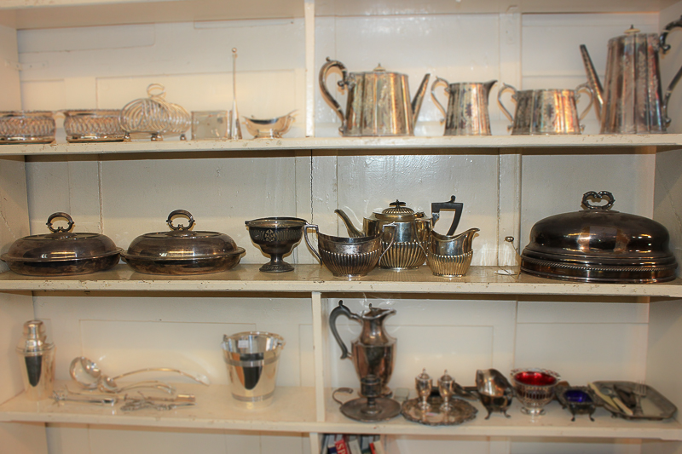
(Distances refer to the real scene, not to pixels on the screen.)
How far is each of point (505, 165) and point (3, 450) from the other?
6.20 ft

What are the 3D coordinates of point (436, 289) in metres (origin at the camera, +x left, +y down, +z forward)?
(-0.26, 0.17, 1.36)

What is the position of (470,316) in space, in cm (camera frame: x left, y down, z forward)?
(-44, 31, 168)

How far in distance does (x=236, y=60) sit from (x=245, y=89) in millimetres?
105

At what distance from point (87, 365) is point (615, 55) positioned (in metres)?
1.95

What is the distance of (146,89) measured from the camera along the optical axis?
1706 millimetres

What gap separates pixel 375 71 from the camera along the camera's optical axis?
1386 millimetres

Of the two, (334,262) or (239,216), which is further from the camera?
(239,216)

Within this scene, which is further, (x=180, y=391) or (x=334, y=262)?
(x=180, y=391)

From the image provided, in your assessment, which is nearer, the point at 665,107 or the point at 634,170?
the point at 665,107

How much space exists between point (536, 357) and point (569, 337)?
0.13 metres

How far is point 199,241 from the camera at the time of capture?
148cm

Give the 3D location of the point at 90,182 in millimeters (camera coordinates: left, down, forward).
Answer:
(883, -156, 1740)

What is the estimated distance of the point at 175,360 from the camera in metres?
1.78

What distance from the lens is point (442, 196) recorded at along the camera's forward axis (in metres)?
1.64

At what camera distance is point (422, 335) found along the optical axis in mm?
1700

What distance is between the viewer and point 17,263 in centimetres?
149

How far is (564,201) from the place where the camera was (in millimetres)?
1623

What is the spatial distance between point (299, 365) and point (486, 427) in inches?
25.9

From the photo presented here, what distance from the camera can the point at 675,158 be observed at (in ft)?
4.83

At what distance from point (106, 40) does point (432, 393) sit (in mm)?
1633
